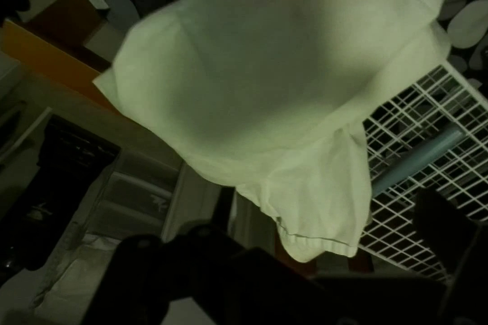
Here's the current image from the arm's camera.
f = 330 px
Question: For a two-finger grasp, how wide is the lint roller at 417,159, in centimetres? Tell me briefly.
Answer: The lint roller at 417,159 is roughly 2.3 centimetres across.

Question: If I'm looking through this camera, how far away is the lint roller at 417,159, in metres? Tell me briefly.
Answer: The lint roller at 417,159 appears at a camera distance of 0.340 metres.

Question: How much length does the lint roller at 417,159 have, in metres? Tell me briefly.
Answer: At full length, the lint roller at 417,159 measures close to 0.105 metres.

